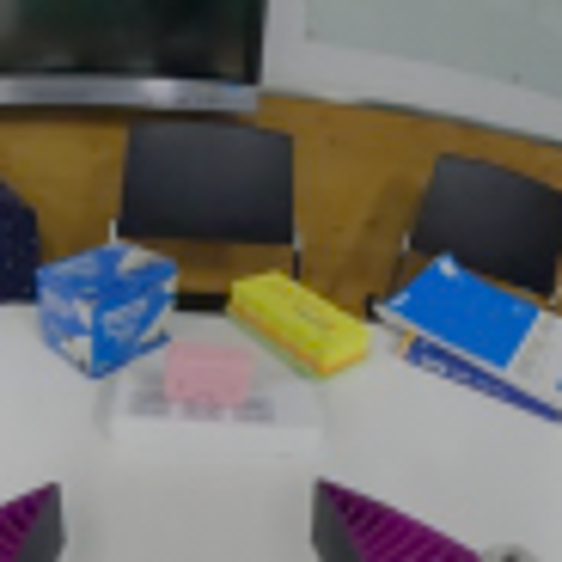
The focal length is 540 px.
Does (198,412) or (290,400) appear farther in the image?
(290,400)

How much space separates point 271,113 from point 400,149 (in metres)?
0.429

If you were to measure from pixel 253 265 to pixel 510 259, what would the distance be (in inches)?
31.70

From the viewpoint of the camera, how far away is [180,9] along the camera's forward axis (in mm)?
1233

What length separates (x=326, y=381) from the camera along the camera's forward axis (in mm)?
545

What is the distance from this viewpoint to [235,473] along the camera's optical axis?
1.357 ft

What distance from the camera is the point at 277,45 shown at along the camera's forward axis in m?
1.442

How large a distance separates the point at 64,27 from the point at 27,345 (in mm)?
1036

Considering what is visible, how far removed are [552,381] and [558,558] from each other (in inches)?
9.33

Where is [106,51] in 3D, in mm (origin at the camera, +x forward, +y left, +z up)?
(1250, 433, 604)

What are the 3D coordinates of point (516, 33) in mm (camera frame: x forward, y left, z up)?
(1518, -820, 811)

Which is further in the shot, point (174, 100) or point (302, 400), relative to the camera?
point (174, 100)

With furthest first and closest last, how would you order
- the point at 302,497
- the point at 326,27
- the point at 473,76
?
the point at 473,76, the point at 326,27, the point at 302,497

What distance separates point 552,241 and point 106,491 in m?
1.351

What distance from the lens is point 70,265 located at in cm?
50.1

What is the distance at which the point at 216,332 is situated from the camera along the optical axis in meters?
0.599

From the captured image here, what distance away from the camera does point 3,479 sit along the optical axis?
1.160 ft

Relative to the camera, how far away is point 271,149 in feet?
4.298

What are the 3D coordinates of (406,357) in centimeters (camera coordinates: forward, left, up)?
(60.1, -14.6, -8.6)

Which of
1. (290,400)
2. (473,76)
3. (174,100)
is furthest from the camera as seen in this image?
(473,76)

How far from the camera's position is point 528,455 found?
48.0cm

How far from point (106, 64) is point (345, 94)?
703 millimetres

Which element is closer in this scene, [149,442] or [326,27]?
[149,442]
